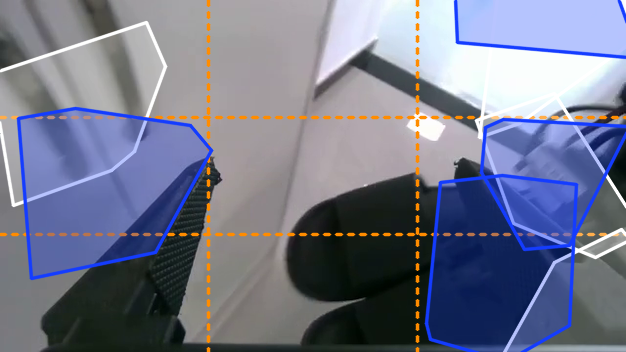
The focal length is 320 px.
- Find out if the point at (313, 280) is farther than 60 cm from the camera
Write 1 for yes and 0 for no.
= 0
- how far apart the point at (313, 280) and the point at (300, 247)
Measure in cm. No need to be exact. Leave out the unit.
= 3
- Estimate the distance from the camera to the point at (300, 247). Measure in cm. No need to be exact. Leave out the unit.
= 28
